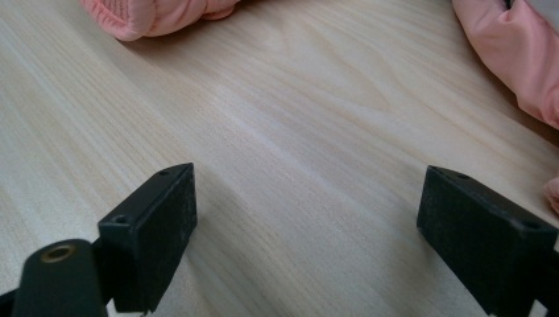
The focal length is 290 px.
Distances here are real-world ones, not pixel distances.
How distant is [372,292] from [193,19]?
0.14 metres

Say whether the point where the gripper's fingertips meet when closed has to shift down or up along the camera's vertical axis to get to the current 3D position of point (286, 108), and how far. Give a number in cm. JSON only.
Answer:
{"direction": "up", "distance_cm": 2.8}

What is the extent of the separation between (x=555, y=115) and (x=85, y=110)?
19.1 centimetres

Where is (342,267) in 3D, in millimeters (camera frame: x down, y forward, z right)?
(36, 95, 21)

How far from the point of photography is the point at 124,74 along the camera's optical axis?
0.14 metres

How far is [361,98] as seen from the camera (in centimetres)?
13.1

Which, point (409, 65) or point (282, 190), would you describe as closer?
point (282, 190)

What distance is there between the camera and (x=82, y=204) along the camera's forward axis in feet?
0.35

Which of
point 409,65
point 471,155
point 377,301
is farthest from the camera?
point 409,65

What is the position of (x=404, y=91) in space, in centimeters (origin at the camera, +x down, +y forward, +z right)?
(-3.1, 13.3, 5.8)

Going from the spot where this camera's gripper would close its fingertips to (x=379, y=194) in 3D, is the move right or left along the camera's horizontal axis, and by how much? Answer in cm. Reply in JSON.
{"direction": "right", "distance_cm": 2.9}

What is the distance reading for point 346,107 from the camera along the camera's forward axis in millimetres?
128

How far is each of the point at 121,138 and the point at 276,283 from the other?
0.09 m

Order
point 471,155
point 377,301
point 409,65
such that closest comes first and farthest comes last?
point 377,301 → point 471,155 → point 409,65

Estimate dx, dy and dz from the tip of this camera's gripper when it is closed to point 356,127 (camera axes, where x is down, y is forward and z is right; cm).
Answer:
(-2.0, 1.0, 2.4)

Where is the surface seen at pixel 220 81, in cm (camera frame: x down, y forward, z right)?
(-3.6, 13.5, -2.8)

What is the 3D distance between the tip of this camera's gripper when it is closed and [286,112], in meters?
0.03

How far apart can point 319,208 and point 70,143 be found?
106mm

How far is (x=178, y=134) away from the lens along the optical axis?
0.12 meters

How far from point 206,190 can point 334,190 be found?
0.05m

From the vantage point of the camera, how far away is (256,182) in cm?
11.0

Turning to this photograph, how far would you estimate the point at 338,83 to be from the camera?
0.443 ft

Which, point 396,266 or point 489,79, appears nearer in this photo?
point 396,266

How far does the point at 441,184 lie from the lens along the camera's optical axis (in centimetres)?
7.9

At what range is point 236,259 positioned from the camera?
97 millimetres

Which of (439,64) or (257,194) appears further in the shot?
(439,64)

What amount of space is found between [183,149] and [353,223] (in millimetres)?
73
